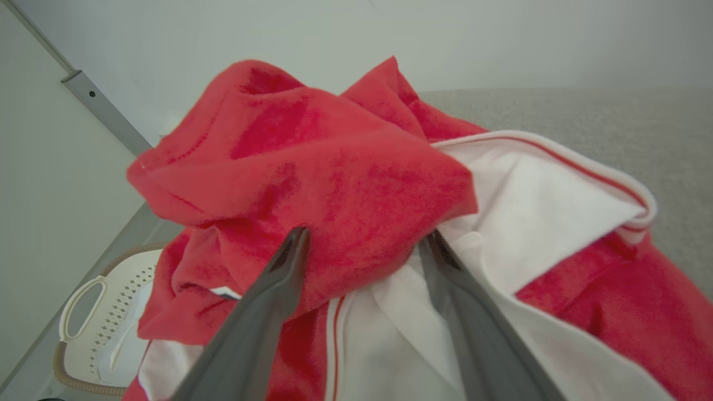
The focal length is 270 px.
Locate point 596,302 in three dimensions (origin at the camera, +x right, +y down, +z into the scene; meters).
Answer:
(0.078, 0.035, 0.087)

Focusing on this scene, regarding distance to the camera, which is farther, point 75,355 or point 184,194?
point 75,355

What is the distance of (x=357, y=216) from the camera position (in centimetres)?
9.3

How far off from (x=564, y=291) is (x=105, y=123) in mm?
870

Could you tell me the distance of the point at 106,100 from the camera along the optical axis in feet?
2.05

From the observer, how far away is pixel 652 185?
13.4cm

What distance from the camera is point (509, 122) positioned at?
0.20 meters

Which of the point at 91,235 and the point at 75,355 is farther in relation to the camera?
the point at 91,235

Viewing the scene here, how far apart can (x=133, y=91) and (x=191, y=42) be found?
0.28 meters

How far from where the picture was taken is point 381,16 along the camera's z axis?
425 mm

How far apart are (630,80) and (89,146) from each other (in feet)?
3.41

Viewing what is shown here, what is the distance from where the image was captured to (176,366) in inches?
5.19

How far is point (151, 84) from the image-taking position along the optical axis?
0.65 m

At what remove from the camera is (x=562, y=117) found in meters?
0.19

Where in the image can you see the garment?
[334,161]

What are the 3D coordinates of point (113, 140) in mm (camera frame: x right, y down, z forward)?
(-576, -130, 648)

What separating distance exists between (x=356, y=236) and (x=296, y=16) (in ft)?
1.60
